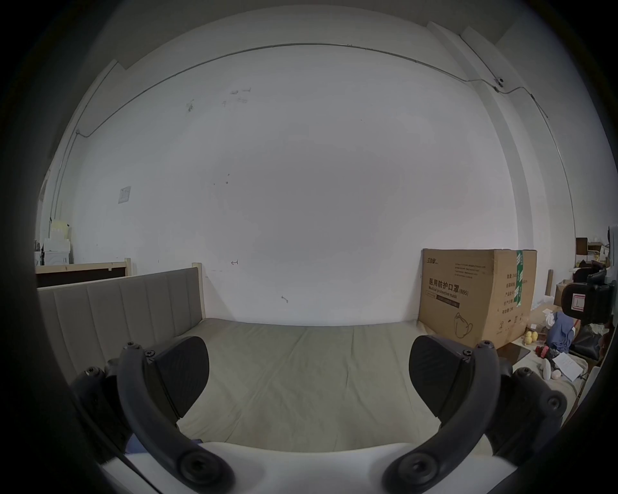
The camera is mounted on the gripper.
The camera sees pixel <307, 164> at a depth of 1116 millimetres.
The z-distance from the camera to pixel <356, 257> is 1106 millimetres.
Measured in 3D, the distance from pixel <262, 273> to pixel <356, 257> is 595 millimetres.
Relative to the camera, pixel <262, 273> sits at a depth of 1116 millimetres.
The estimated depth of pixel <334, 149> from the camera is 1114 millimetres.
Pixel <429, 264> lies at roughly 1011 millimetres from the camera.
